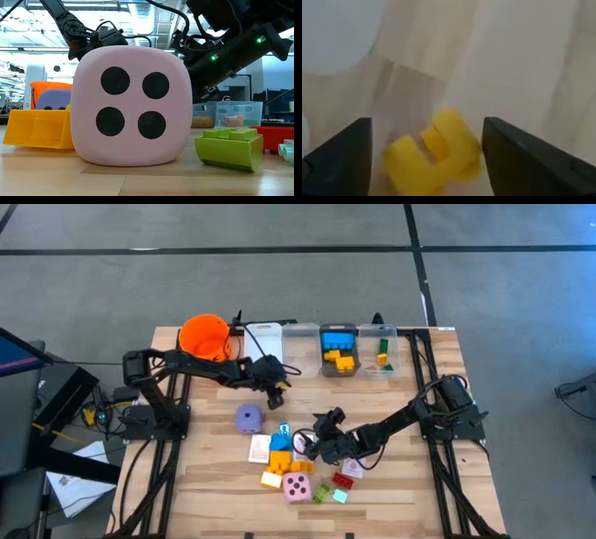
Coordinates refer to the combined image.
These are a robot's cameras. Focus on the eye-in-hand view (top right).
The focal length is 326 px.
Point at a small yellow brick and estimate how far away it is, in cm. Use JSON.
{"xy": [429, 163], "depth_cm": 12.5}
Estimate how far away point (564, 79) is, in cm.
14.1
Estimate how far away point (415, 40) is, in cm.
14.9
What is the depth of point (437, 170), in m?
0.122
